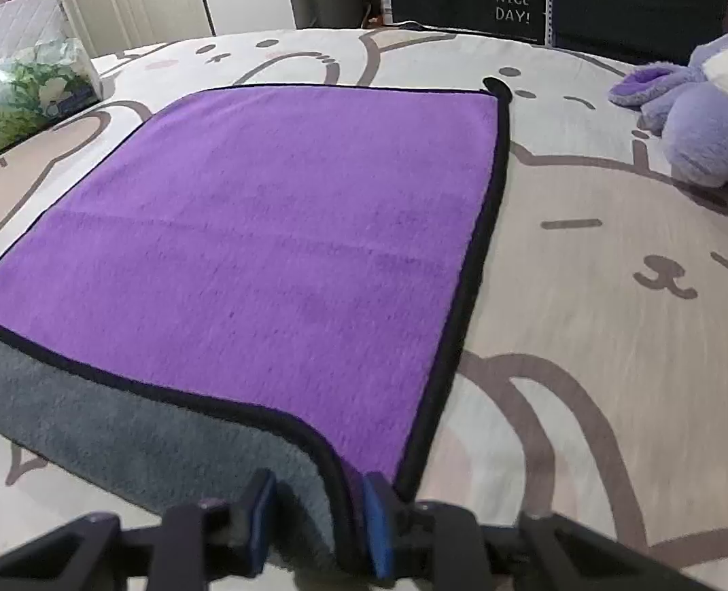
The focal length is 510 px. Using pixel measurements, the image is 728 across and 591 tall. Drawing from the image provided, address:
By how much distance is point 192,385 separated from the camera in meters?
0.199

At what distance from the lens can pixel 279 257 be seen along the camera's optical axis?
0.812 ft

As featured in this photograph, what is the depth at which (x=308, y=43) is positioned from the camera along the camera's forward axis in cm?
48.8

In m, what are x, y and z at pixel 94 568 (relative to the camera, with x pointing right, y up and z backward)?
(-0.042, -0.042, -0.063)

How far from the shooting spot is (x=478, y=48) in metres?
0.442

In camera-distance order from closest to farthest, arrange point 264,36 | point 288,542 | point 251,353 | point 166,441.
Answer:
point 288,542 → point 166,441 → point 251,353 → point 264,36

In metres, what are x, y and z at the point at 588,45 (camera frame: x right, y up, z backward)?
(0.482, 0.547, -0.912)

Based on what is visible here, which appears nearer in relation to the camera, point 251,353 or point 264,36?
point 251,353

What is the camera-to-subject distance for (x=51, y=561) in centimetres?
6.6

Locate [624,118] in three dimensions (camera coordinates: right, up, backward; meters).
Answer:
(0.202, 0.142, -0.339)

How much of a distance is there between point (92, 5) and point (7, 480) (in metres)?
2.818

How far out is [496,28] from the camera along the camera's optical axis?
1.774 meters

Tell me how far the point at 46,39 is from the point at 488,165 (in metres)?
0.480

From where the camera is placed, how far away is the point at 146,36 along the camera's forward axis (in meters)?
2.209

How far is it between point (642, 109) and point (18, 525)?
45.6 centimetres

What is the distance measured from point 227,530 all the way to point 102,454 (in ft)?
0.341

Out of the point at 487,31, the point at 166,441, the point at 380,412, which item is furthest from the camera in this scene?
the point at 487,31

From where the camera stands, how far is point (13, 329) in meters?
0.232

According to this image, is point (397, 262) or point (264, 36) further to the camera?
point (264, 36)

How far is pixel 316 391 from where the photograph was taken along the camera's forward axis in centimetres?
19.3

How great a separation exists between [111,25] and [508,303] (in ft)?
9.240

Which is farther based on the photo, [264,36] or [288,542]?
[264,36]

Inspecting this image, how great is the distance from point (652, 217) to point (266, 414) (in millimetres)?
238
